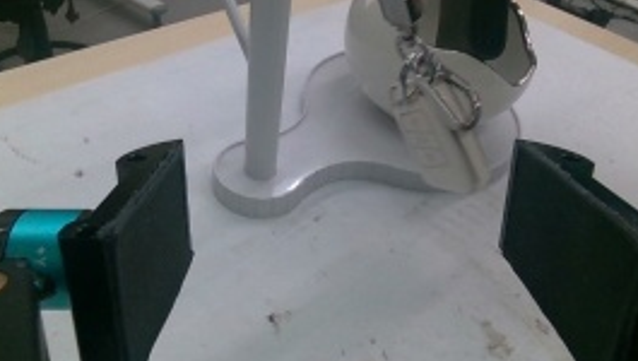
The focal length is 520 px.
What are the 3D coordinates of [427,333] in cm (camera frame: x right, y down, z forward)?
(5.6, 7.9, 27.4)

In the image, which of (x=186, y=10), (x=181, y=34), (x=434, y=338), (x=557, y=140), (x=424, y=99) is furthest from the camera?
(x=186, y=10)

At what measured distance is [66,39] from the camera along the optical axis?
1552mm

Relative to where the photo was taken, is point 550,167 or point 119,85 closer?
point 550,167

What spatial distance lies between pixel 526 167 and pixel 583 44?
1.795ft

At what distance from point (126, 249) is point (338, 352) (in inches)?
7.84

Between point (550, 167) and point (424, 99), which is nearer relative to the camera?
point (550, 167)

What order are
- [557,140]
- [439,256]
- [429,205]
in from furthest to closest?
[557,140] > [429,205] > [439,256]

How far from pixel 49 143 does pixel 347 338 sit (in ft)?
0.76

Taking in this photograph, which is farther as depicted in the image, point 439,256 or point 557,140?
point 557,140

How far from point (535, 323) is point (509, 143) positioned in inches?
5.88

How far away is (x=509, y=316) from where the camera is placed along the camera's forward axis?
290 mm

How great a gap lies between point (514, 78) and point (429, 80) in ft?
0.45

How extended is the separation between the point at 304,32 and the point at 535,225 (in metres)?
0.42

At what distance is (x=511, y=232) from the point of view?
0.11 meters

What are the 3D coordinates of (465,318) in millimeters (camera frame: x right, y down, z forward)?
(79, 74, 285)

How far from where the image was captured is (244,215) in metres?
0.32

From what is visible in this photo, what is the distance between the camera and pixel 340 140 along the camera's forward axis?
1.181ft

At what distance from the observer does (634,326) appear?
74 millimetres

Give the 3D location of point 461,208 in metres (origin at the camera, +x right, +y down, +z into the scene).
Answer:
(0.093, 0.018, 0.348)

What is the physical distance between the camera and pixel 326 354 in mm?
257

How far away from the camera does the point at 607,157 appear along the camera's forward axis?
1.368 ft

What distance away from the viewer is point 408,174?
0.35 m
